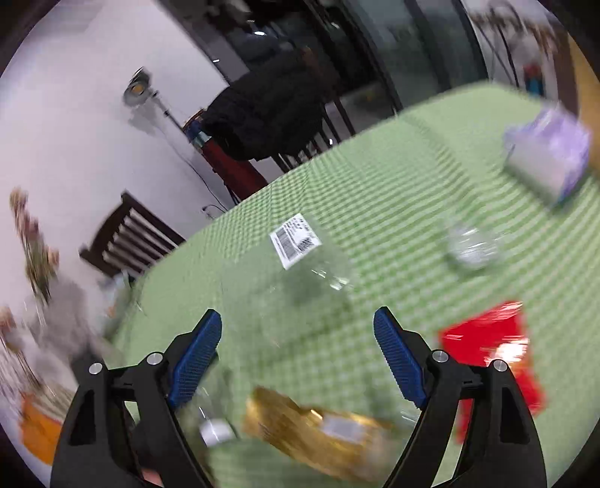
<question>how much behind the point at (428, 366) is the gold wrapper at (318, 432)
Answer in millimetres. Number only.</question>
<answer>79</answer>
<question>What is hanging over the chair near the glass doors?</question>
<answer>A piece of black cloth, possibly a jacket, is draped over the chair.</answer>
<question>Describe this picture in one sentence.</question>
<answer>A two-fingered gripper with blue pads is held over a table with a green cloth, on which several packets and clear plastic items are scattered in a room.</answer>
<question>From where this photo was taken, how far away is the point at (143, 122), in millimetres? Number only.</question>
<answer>1117</answer>
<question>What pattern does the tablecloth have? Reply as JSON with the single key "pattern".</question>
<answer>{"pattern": "checked"}</answer>
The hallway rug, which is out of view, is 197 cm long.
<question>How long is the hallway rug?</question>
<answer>197 cm long</answer>
